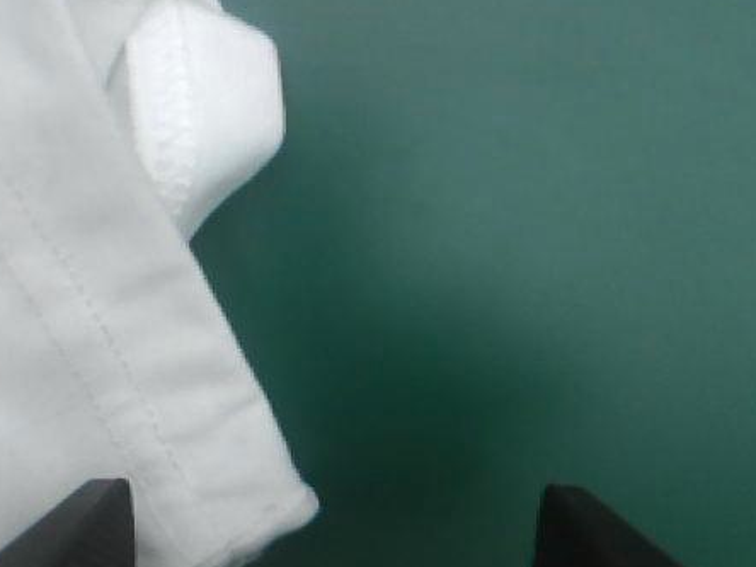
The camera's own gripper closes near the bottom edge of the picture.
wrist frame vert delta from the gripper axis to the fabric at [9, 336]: 3 cm up
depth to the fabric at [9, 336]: 12 cm
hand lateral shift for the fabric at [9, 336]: 5 cm left
